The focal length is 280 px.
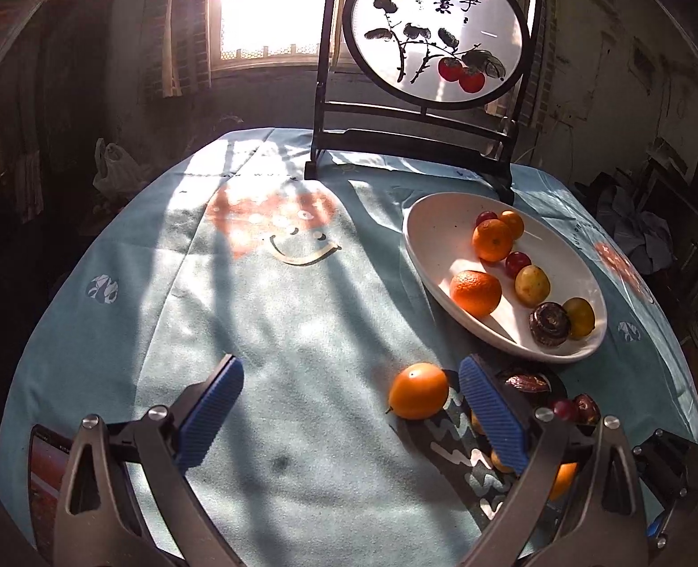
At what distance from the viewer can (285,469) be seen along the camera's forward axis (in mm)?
132

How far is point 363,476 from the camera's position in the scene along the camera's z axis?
134mm

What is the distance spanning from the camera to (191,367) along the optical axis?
167mm

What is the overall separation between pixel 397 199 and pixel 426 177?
0.116 metres

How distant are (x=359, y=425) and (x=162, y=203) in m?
0.341

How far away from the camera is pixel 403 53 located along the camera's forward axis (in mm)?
318

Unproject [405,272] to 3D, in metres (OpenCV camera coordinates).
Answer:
(0.053, -0.011, 0.259)

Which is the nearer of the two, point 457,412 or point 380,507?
point 380,507

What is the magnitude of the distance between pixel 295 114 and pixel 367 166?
687 mm

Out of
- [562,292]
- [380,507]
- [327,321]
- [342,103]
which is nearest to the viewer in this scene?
[380,507]

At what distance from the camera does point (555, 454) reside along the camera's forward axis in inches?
1.85

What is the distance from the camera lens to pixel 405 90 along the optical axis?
363 millimetres

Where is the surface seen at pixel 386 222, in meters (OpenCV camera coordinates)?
(0.044, -0.071, 0.317)

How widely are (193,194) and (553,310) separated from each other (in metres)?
0.427

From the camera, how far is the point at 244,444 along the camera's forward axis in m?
0.139

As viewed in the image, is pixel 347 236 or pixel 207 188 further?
pixel 207 188

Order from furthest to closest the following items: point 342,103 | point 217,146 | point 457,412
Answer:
point 217,146 → point 342,103 → point 457,412

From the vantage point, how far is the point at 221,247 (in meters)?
0.253

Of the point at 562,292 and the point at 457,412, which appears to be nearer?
the point at 457,412

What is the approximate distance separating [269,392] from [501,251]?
252 mm

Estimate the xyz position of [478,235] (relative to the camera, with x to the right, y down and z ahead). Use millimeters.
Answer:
(136, -50, 263)

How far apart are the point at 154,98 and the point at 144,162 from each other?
458 millimetres

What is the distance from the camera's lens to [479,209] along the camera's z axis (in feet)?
1.109
